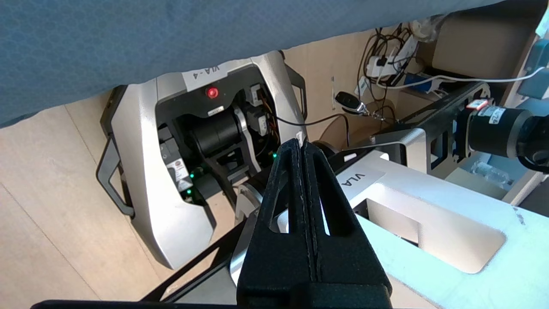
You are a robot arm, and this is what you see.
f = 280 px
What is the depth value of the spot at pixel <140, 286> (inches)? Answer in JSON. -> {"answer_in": 43.5}
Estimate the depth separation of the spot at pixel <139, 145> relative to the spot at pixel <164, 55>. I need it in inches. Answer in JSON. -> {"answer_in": 13.1}
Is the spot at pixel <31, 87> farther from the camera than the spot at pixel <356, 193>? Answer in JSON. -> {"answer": false}
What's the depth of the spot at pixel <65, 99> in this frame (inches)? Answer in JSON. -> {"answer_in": 9.8}
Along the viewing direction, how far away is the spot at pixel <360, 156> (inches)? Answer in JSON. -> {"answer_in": 16.4}
